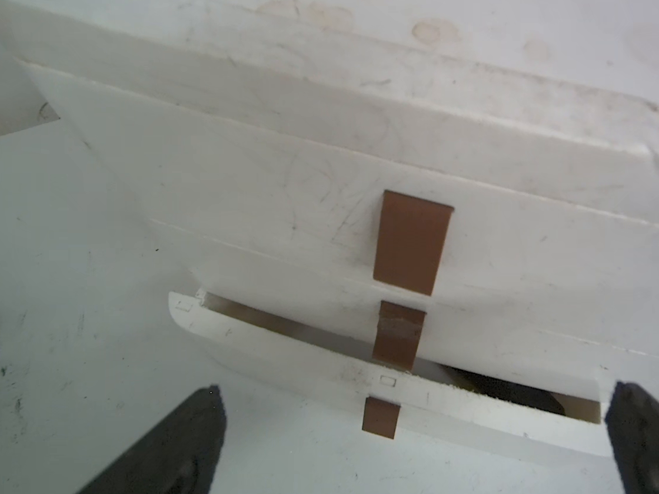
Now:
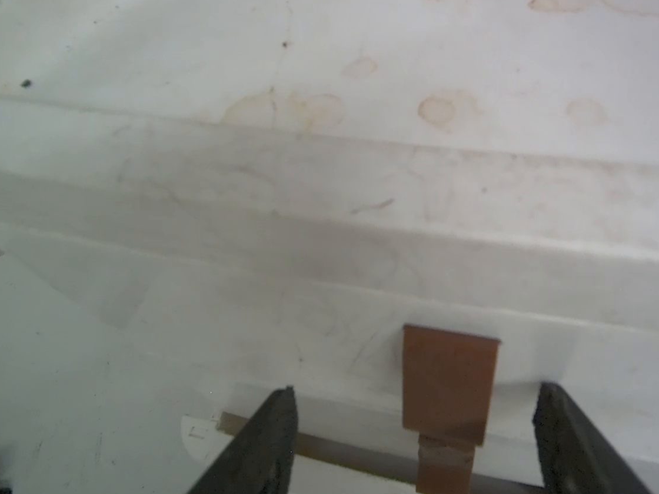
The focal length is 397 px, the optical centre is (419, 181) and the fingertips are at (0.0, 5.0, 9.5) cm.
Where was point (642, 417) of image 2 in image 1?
[549, 289]
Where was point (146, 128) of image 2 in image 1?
[205, 7]
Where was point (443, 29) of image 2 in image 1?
out of view
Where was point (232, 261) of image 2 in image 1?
[262, 121]
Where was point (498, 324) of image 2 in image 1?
[453, 191]
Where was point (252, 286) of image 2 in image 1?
[271, 149]
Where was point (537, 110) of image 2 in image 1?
[502, 44]
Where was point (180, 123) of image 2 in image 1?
[232, 7]
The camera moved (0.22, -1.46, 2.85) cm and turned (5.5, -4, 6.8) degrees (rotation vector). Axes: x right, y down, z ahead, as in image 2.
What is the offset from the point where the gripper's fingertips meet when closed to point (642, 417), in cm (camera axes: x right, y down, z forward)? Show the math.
Match in image 1: (549, 289)
Lens distortion: small
Corrected for the turn = (549, 289) rotated by (-5.5, 4, -6.8) degrees = (600, 316)
Disparity in y = 316 − 417 = -101 px
Pixels from centre = 316 − 181 = 135 px
Depth = (focal length × move down − pixels from centre × move ahead) / disparity = (397 × (-1.46) − 135 × 2.85) / (-101) = (-579.62 − 384.75) / (-101) = -964.37 / (-101) = 9.5 cm
Right of the camera ≈ 5.4 cm
Down from the camera ≈ 5.3 cm
Offset = (right, down, depth) − fingertips = (5.4, 5.3, 9.5) − (0.0, 5.0, 9.5) = (5.4, 0.3, 0.0) cm
Is that point where the fingertips would close? no
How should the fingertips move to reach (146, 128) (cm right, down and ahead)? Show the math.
Match in image 1: (205, 7)
Lens distortion: small
Corrected for the turn = (205, 7) rotated by (-5.5, 4, -6.8) degrees = (230, 79)
Disparity in x = 230 − 146 = 84 px
Pixels from centre = 230 − 419 = -189 px
Depth = (focal length × move right − pixels from centre × move ahead) / disparity = (397 × 0.22 − (-189) × 2.85) / 84 = (87.34 − (-538.65)) / 84 = 625.99 / 84 = 7.5 cm
Right of the camera = (x − centre x) × depth / focal length = (146 − 419) × 7.5 / 397 = -5.2 cm
Down from the camera = (y − centre y) × depth / focal length = (128 − 181) × 7.5 / 397 = -1.0 cm
Offset = (right, down, depth) − fingertips = (-5.2, -1.0, 7.5) − (0.0, 5.0, 9.5) = (-5.2, -6.0, -2.0) cm
Is that point where the fingertips would close? no
